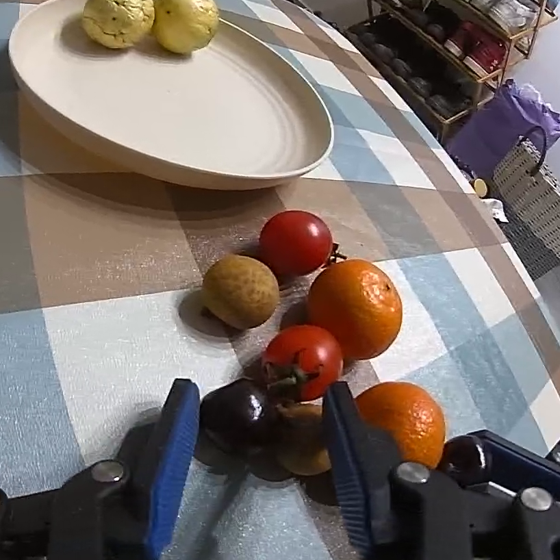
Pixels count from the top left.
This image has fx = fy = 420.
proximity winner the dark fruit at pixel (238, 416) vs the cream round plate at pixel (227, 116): The dark fruit
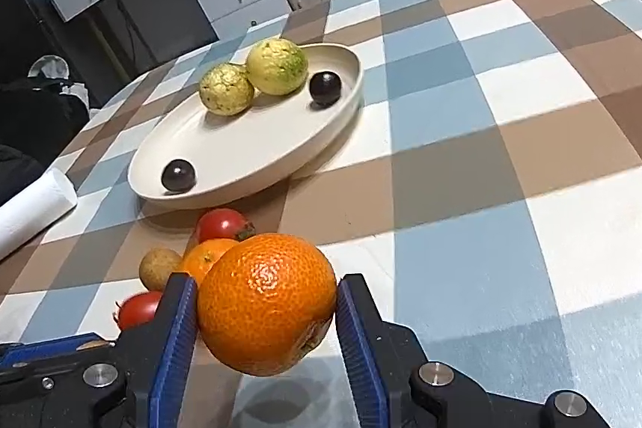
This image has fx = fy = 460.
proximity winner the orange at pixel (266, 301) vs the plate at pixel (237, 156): The orange
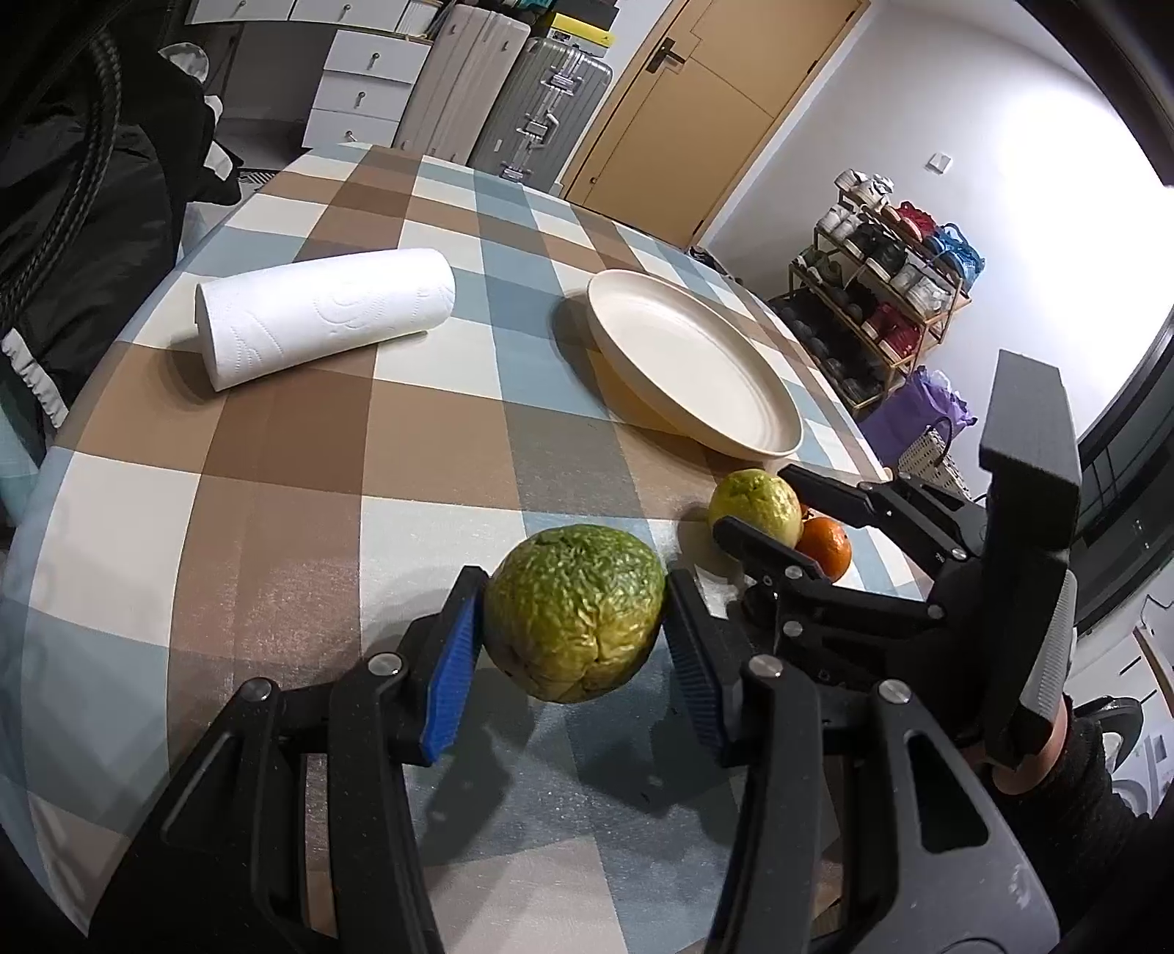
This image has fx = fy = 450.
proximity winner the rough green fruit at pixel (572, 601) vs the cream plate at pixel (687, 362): The rough green fruit
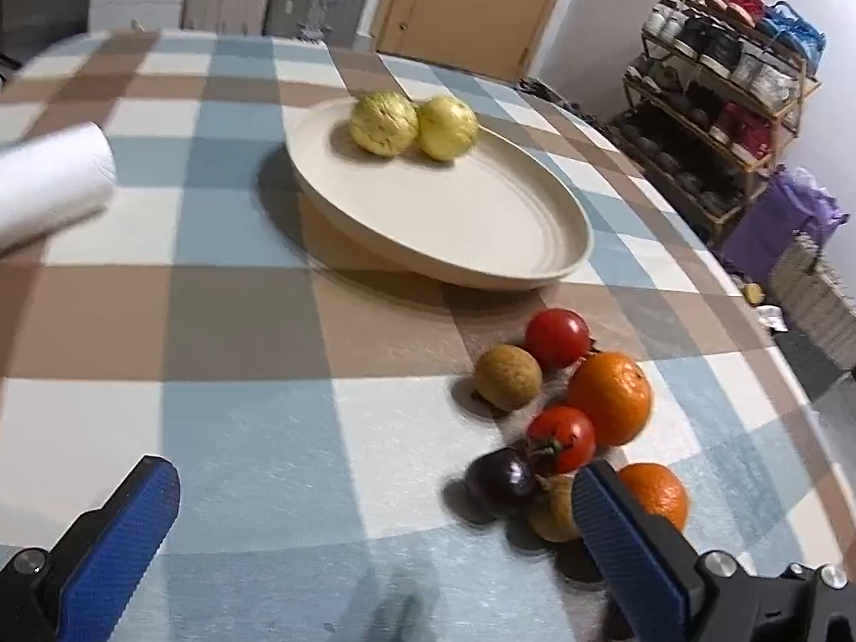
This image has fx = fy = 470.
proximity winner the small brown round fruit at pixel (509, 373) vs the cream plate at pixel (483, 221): The small brown round fruit
